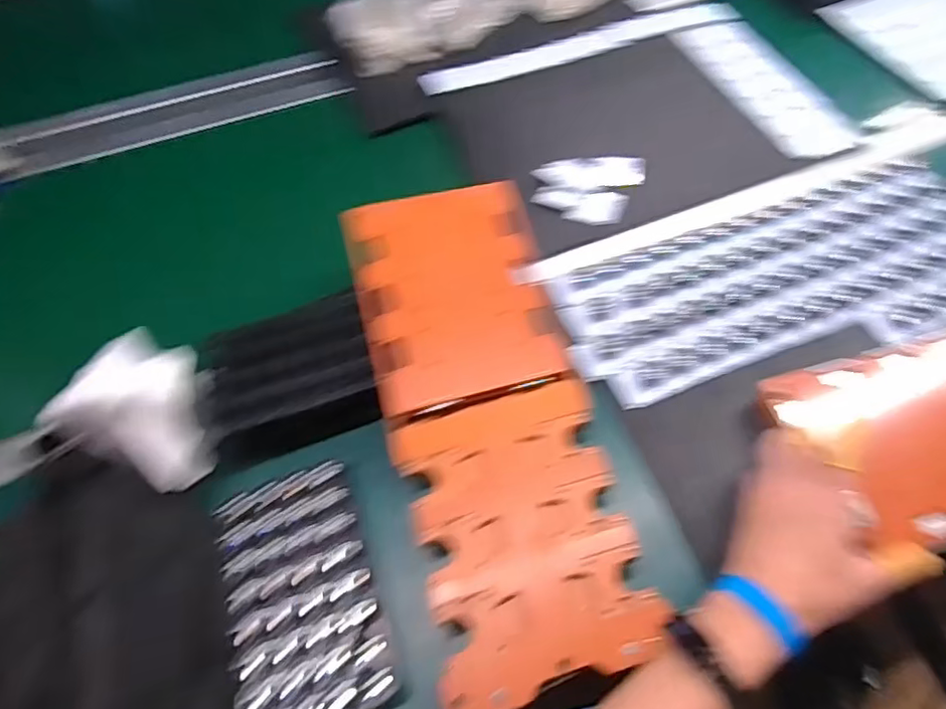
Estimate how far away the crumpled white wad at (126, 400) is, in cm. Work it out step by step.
Edge pixels: (60, 391), (214, 469)
Actual size ≈ 14.1 cm
Size in the image = √((214 − 60)² + (469 − 391)²) = 173 px
Focal length ≈ 590 px
Depth = focal length × actual size / size in the image = 590 × 14.1 / 173 = 48.1 cm
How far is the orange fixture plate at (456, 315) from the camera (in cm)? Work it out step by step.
Edge pixels: (417, 195), (470, 401)
Actual size ≈ 20.4 cm
Size in the image = √((470 − 417)² + (401 − 195)²) = 213 px
Depth = focal length × actual size / size in the image = 590 × 20.4 / 213 = 56.5 cm
